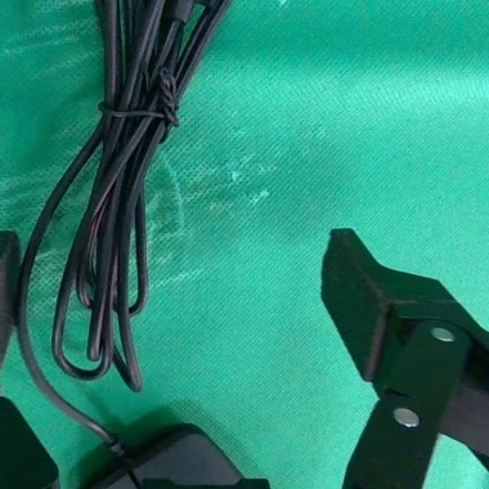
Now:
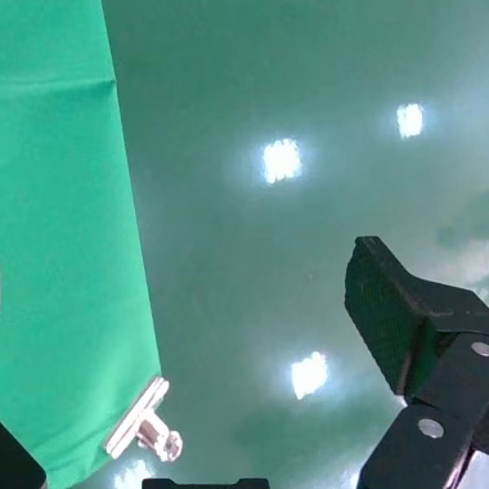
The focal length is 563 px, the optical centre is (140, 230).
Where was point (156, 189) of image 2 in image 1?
out of view
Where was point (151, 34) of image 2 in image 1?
out of view
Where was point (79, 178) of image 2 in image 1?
out of view
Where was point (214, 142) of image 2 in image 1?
out of view
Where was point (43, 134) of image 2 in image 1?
out of view
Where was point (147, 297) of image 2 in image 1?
out of view
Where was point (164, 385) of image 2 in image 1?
out of view
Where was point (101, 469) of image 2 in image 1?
out of view
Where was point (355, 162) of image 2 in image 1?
out of view
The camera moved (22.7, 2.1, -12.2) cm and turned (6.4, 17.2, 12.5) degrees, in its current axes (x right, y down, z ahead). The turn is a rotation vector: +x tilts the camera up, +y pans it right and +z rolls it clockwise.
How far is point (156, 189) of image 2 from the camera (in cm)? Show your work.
Match in image 1: out of view, so can't triangulate
Estimated depth ≈ 47.3 cm
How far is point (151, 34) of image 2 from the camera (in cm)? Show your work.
Match in image 1: out of view, so can't triangulate
Estimated depth ≈ 45.9 cm
